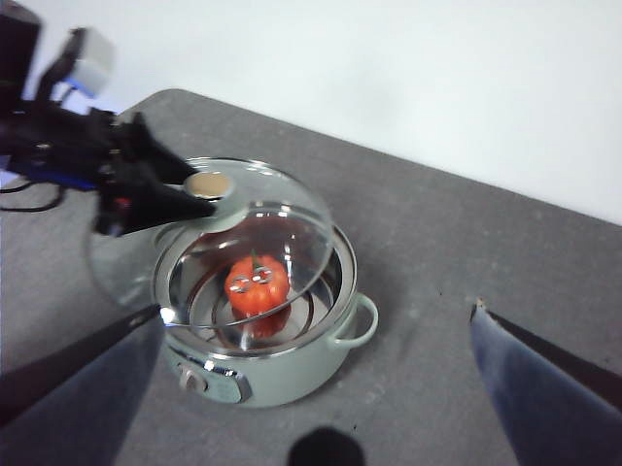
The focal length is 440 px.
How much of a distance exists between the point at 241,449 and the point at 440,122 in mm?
622

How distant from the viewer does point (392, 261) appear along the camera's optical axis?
2.296 ft

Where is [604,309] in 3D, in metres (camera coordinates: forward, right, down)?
(0.638, 0.413, 0.113)

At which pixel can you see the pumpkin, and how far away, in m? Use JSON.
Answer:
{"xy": [258, 283], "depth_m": 0.530}

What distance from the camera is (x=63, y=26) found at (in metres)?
1.120

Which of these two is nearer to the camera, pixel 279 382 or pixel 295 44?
pixel 279 382

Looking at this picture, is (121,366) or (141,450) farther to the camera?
(141,450)

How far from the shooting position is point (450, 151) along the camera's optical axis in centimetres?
83.2

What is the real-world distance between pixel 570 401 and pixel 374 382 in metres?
0.499

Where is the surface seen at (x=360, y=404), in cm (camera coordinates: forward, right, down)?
(54.1, 5.1, 21.3)

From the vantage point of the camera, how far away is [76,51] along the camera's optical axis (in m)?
0.360

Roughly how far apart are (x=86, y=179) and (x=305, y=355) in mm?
267

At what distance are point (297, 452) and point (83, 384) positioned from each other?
1.538 ft

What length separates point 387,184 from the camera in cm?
82.9

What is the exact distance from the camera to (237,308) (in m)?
0.549

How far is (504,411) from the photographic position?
0.367ft

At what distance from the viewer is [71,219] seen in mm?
759

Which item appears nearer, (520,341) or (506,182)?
(520,341)
